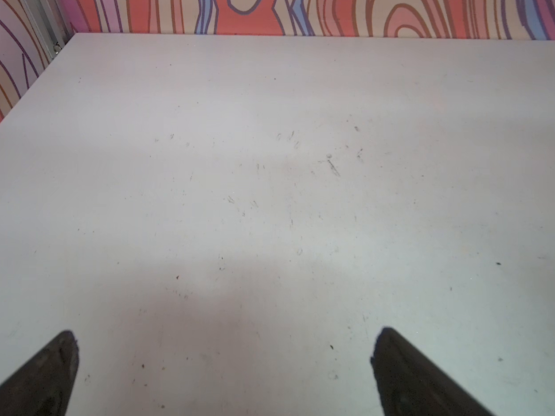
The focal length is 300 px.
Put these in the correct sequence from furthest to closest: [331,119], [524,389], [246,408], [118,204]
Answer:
[331,119]
[118,204]
[524,389]
[246,408]

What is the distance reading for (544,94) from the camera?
33.1 cm

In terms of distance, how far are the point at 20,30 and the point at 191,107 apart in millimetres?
276

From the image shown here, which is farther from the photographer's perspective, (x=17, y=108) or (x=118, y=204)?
(x=17, y=108)

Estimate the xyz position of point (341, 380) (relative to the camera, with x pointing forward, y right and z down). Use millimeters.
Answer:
(165, 30, 80)

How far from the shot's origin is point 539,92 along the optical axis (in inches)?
13.10

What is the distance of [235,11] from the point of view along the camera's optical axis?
14.71 inches

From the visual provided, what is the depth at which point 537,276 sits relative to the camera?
213 mm

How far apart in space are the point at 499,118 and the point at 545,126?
3.4 centimetres

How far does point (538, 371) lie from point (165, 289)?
0.647 feet

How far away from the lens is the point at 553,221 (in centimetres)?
23.9

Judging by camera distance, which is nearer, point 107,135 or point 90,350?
point 90,350

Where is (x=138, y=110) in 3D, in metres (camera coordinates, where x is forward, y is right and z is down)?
(0.265, -0.136, -0.089)

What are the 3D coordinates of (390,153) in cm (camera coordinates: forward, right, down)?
(26.1, 8.9, -4.3)

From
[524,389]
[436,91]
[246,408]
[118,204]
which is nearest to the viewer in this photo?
[246,408]

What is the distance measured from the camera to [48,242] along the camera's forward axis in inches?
7.13

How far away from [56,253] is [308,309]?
0.538 feet

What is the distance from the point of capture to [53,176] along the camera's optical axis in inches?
8.31

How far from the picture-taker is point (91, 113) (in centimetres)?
25.7

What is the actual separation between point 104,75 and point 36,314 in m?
0.245

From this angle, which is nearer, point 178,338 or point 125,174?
point 178,338

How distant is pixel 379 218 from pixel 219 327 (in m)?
0.129

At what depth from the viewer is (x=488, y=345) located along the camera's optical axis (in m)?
0.185
